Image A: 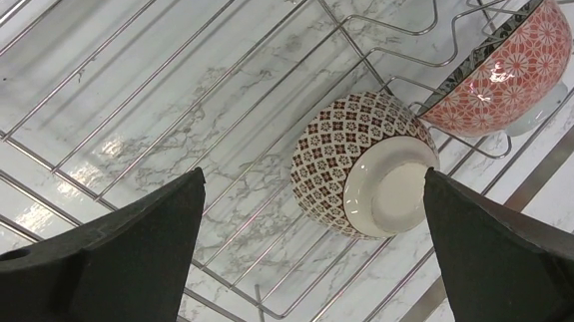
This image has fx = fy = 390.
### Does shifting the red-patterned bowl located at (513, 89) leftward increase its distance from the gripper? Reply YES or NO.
NO

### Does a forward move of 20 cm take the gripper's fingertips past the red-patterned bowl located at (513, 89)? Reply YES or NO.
YES

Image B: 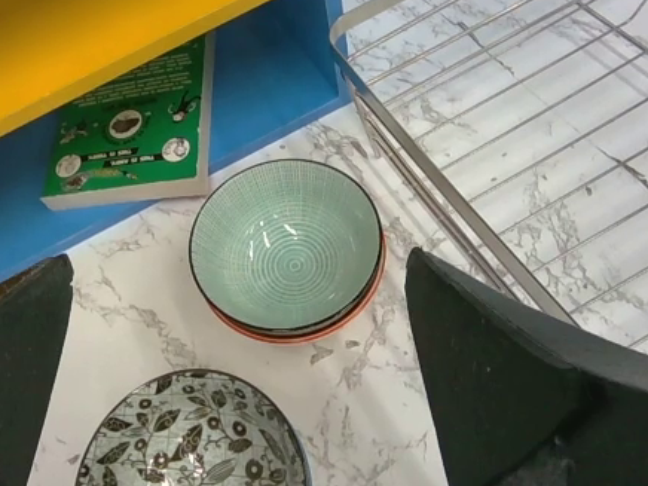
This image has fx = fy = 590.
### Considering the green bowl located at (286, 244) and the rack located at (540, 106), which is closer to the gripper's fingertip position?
The green bowl

